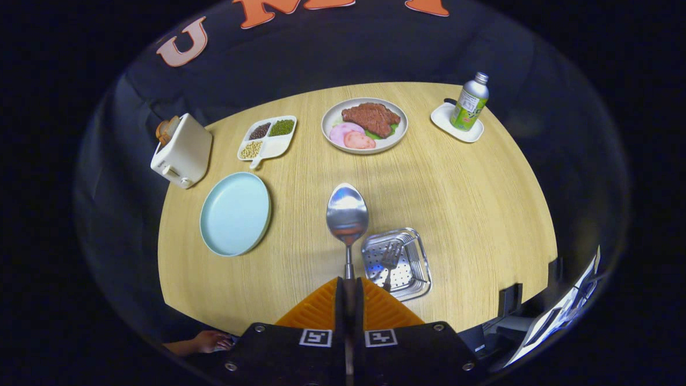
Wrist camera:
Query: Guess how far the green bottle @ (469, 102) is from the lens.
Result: The green bottle @ (469, 102) sits about 30.3 centimeters away.
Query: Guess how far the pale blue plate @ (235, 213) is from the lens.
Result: The pale blue plate @ (235, 213) sits about 38.9 centimeters away.
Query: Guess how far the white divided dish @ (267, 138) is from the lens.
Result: The white divided dish @ (267, 138) sits about 47.8 centimeters away.
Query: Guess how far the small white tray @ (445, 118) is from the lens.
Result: The small white tray @ (445, 118) sits about 42.1 centimeters away.
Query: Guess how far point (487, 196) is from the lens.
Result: Point (487, 196) sits about 31.6 centimeters away.
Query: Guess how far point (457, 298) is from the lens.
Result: Point (457, 298) sits about 24.1 centimeters away.
